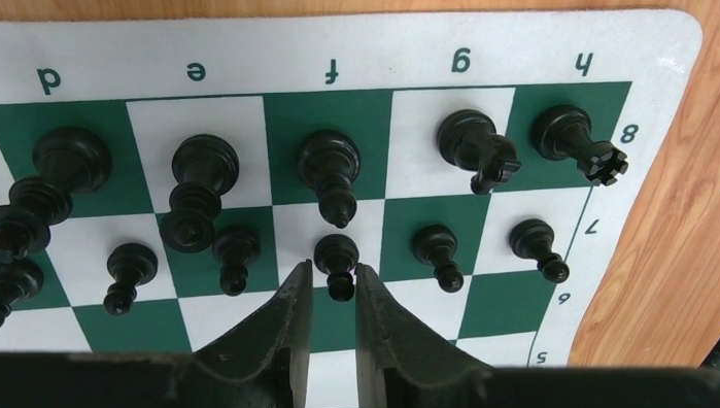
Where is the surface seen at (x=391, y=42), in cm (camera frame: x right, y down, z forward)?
(0.8, -4.4, 12.2)

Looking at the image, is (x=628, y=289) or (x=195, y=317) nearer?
(x=195, y=317)

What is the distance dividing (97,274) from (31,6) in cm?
8.4

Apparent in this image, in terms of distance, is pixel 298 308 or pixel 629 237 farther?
pixel 629 237

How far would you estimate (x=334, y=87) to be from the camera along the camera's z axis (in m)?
0.126

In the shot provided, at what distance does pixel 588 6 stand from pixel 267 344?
0.123 m

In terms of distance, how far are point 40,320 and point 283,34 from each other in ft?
0.440

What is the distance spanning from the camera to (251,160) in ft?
0.439

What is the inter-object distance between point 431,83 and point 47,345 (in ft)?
0.547

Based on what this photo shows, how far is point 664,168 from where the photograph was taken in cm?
16.3

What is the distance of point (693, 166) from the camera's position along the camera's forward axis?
6.48 inches

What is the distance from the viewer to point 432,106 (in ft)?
0.441

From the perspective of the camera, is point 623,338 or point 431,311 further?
point 623,338

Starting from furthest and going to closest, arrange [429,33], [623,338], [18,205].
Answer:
[623,338] → [429,33] → [18,205]

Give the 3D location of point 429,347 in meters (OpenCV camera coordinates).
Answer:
(0.012, 0.026, 0.080)

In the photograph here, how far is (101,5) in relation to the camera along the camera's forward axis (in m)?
0.107

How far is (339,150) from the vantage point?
0.131 meters

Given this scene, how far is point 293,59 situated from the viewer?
4.73 inches

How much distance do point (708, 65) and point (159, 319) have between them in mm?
203

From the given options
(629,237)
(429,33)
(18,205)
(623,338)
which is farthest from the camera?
(623,338)

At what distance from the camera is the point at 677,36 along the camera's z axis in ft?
0.443

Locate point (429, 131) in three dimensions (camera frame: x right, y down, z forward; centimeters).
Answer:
(2.1, -2.2, 13.8)

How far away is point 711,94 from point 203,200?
0.529ft
